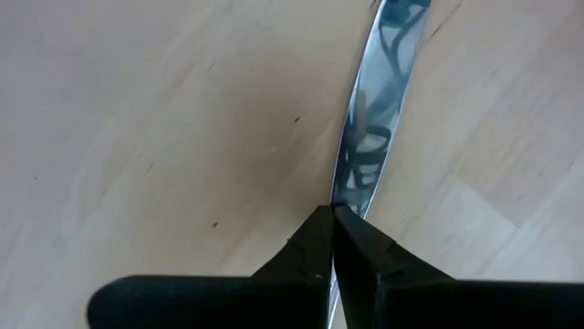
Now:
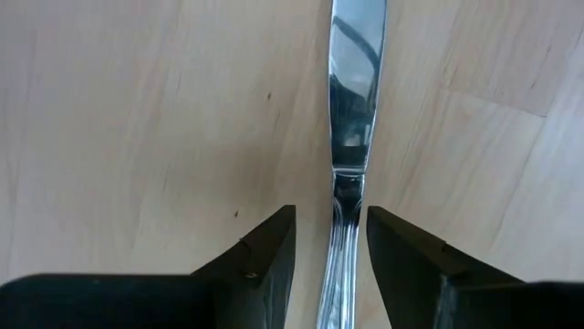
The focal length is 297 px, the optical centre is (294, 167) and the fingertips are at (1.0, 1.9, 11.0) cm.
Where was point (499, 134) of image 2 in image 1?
[483, 230]
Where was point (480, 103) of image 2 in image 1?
[475, 197]
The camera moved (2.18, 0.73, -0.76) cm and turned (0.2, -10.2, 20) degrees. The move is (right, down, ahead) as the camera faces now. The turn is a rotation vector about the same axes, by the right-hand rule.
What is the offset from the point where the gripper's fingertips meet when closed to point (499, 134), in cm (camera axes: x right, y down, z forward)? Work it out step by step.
Match in image 1: (483, 230)
Lens distortion: small
Corrected for the turn = (483, 230) rotated by (-0.2, 10.2, -20) degrees = (580, 152)
Disparity in x = 580 - 499 = 81 px
Pixels from centre = 580 - 294 = 286 px
Depth = (focal length * move right - pixels from centre * move ahead) / disparity = (297 * 2.18 - 286 * (-0.76)) / 81 = (647.46 - (-217.36)) / 81 = 864.82 / 81 = 10.7 cm
Right of the camera = (x - centre x) * depth / focal length = (499 - 294) * 10.7 / 297 = 7.4 cm
Down from the camera = (y - centre y) * depth / focal length = (134 - 167) * 10.7 / 297 = -1.2 cm
Offset = (right, down, depth) - fingertips = (7.4, -1.2, 10.7) - (1.0, 1.9, 11.0) = (6.4, -3.1, -0.3) cm
Would the fingertips close on that exact spot? no
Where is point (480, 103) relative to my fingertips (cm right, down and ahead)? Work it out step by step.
Match in image 1: (475, 197)
Lens distortion: small
Corrected for the turn = (475, 197) rotated by (-0.2, 10.2, -20) degrees = (556, 120)
Disparity in x = 556 - 480 = 76 px
Pixels from centre = 556 - 294 = 262 px
Depth = (focal length * move right - pixels from centre * move ahead) / disparity = (297 * 2.18 - 262 * (-0.76)) / 76 = (647.46 - (-199.12)) / 76 = 846.58 / 76 = 11.1 cm
Right of the camera = (x - centre x) * depth / focal length = (480 - 294) * 11.1 / 297 = 7.0 cm
Down from the camera = (y - centre y) * depth / focal length = (103 - 167) * 11.1 / 297 = -2.4 cm
Offset = (right, down, depth) - fingertips = (7.0, -2.4, 11.1) - (1.0, 1.9, 11.0) = (6.0, -4.3, 0.1) cm
Would the fingertips close on that exact spot? no
